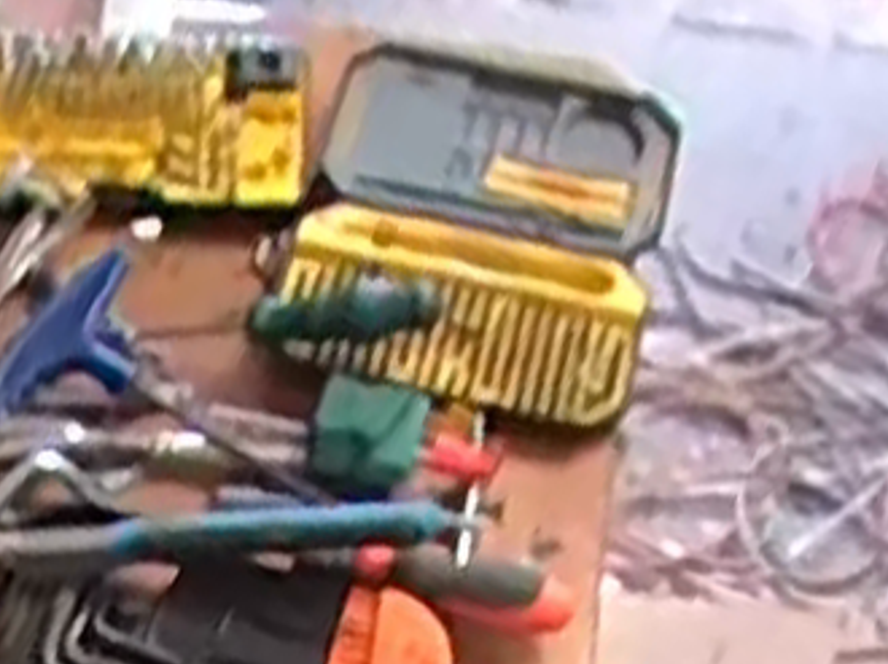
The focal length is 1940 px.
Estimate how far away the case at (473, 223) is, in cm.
104.4
